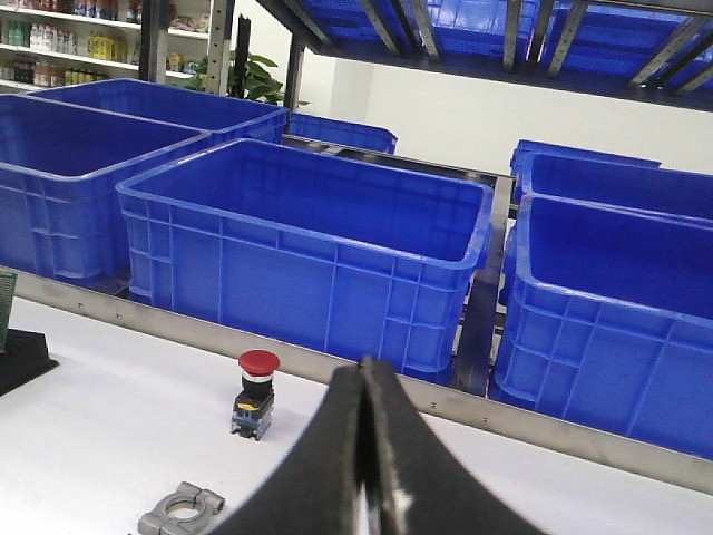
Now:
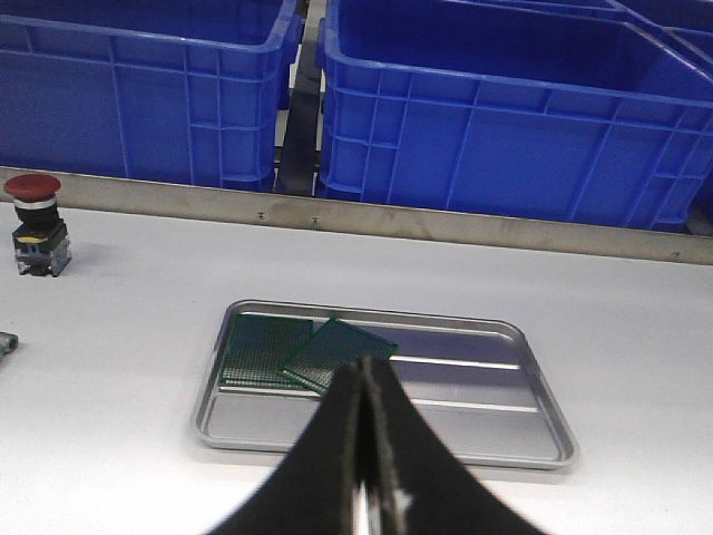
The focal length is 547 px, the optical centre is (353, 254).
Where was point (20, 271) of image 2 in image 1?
[232, 430]
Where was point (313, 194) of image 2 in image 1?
[486, 394]
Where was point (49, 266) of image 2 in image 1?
[254, 431]
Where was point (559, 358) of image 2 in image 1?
out of view
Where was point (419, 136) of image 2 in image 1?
[604, 359]
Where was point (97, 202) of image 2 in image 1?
[295, 368]
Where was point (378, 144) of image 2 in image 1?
[559, 360]
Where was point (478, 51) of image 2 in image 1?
[669, 264]
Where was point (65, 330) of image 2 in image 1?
hidden
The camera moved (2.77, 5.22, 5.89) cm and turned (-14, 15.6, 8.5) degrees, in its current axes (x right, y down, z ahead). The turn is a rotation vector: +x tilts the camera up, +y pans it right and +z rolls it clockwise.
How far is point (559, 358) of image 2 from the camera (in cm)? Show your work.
In image 1: out of view, so can't triangulate
Depth ≈ 43.7 cm
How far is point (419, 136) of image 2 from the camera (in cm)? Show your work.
In image 1: (604, 359)
Lens distortion: small
Corrected for the turn = (604, 359) rotated by (14, -15.6, -8.5) degrees = (440, 197)
Shift in y = 197 − 136 = 61 px
Pixels from centre = 197 − 254 = -57 px
Depth = (focal length × move down − pixels from centre × move ahead) / shift = (547 × 5.22 − (-57) × 5.89) / 61 = (2855.34 − (-335.73)) / 61 = 3191.07 / 61 = 52.3 cm
